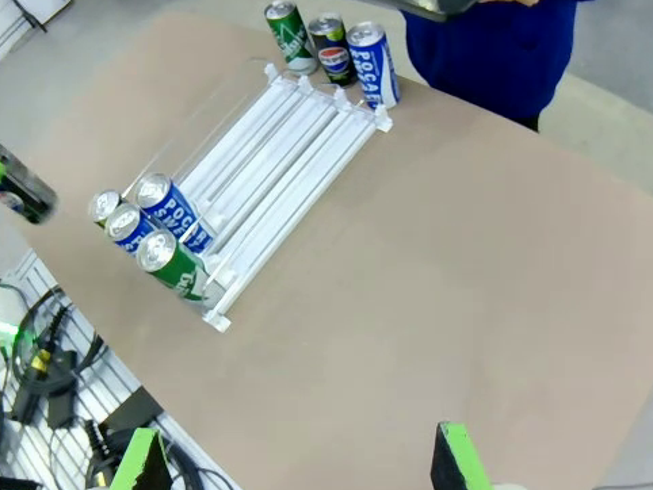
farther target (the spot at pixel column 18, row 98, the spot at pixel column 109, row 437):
the spot at pixel column 18, row 98
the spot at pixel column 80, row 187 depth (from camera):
839 millimeters
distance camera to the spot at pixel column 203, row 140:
791 millimeters
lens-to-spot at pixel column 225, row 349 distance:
608 millimeters
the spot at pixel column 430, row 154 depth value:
658 millimeters
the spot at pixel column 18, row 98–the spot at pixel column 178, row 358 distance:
3136 millimeters
